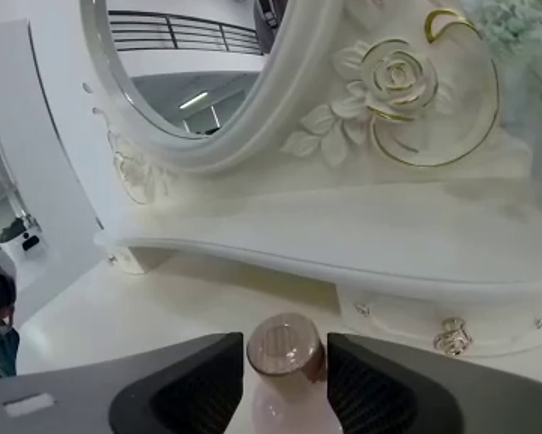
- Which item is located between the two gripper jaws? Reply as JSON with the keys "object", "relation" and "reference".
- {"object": "bottle with a shiny pinkish cap", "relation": "between", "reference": "gripper jaws"}
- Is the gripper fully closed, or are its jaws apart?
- Jaws apart, around a bottle
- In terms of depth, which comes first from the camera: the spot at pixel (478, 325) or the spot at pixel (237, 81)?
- The spot at pixel (478, 325)
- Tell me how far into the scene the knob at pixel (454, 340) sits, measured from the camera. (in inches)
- 4.0 inches
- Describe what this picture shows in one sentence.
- A gripper with black ribbed fingers is around a pinkish capped bottle in front of an ornate white dressing table with a mirror, carved gold-trimmed flowers and a small drawer.
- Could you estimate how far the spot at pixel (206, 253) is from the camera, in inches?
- 9.2 inches
